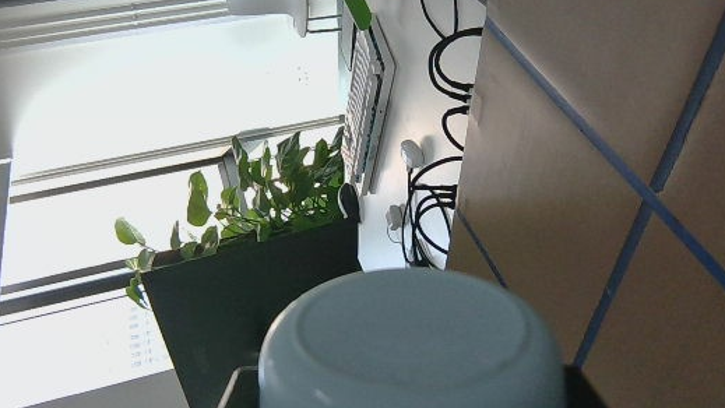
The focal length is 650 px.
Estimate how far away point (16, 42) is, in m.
3.270
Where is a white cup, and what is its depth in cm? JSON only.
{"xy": [412, 380], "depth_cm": 11.4}
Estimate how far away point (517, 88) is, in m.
0.551
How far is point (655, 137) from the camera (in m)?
0.402
